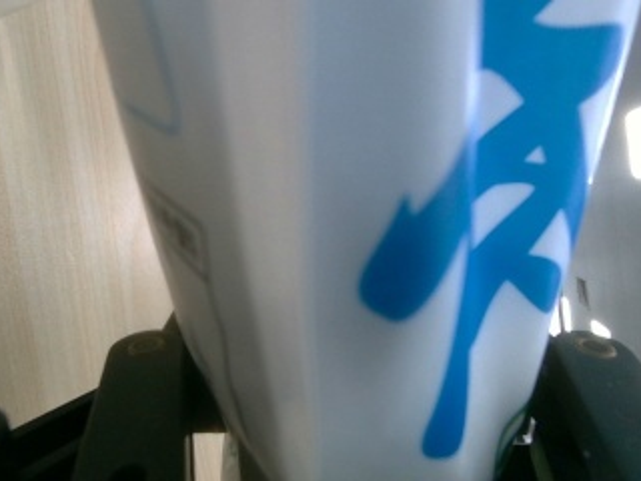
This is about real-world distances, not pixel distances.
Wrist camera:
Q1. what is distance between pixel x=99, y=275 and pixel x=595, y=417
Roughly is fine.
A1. Roughly 16 centimetres.

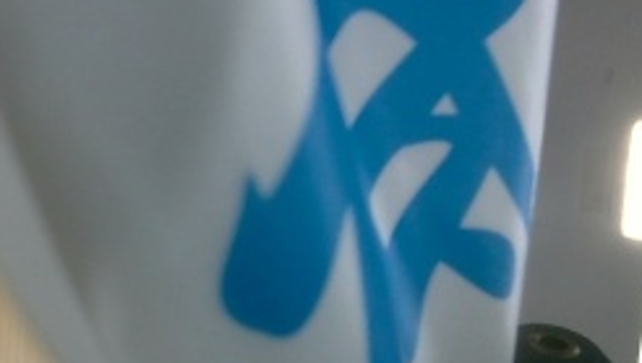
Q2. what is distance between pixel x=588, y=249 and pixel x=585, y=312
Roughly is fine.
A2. Roughly 22 centimetres.

